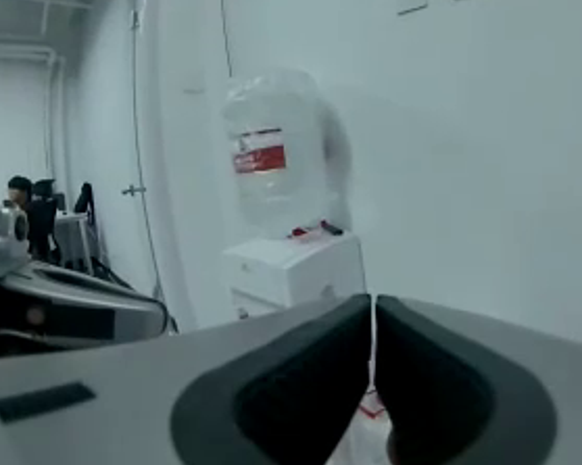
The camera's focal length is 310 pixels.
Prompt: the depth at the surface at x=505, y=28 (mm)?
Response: 478 mm

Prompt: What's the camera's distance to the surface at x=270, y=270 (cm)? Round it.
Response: 80 cm

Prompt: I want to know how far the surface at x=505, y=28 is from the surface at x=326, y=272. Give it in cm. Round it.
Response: 75 cm

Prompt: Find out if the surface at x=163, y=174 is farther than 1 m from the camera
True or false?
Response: true

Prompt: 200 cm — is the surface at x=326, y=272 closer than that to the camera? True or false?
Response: true

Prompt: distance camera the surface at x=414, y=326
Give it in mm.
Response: 90 mm

